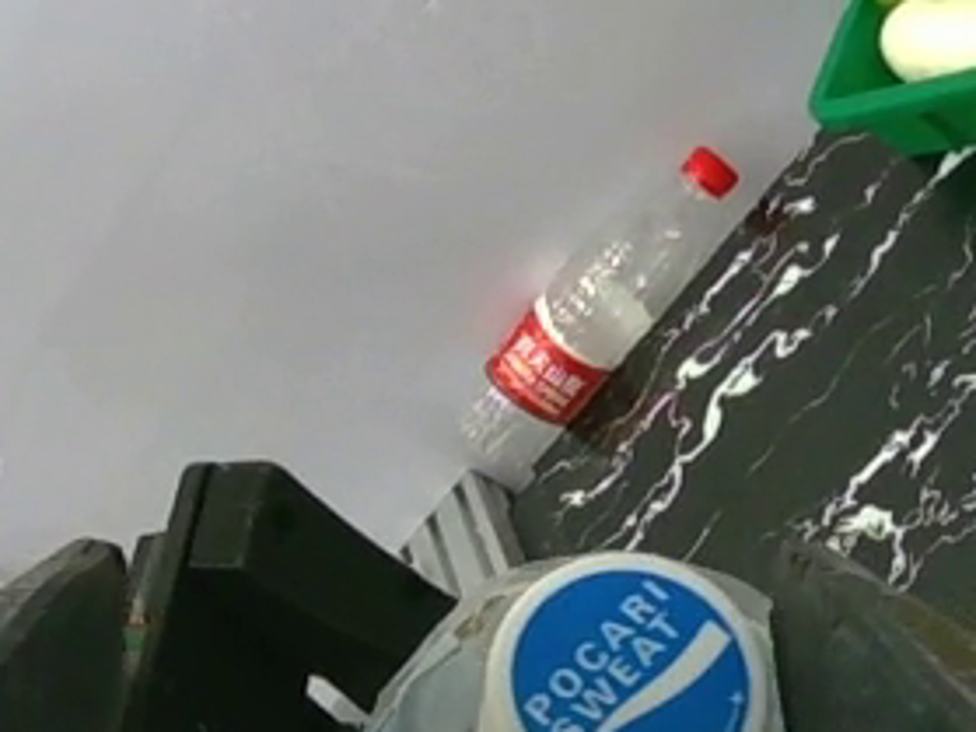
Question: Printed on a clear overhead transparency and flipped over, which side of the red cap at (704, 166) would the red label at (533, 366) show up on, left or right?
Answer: right

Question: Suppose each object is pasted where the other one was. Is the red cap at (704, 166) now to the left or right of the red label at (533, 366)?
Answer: left

